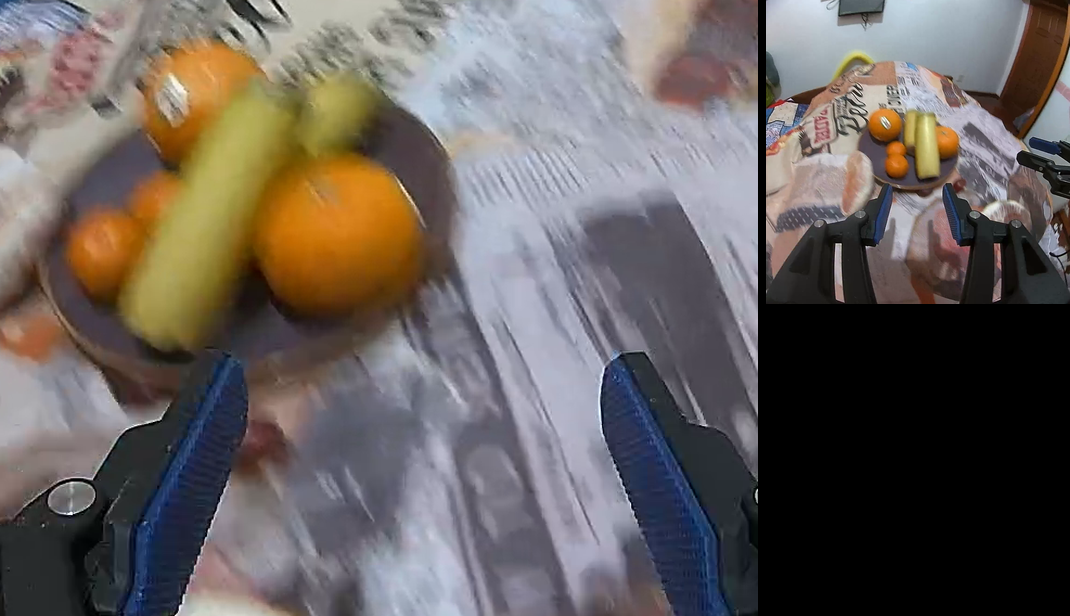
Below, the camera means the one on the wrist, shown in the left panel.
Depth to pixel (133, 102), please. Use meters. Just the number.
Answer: 0.37
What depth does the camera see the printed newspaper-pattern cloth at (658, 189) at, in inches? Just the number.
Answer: 12
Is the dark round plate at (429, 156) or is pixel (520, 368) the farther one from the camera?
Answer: dark round plate at (429, 156)
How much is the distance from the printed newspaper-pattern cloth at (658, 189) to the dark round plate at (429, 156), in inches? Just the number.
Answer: 4
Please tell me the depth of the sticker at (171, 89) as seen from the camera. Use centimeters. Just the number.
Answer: 29
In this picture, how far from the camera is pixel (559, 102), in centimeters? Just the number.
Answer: 34
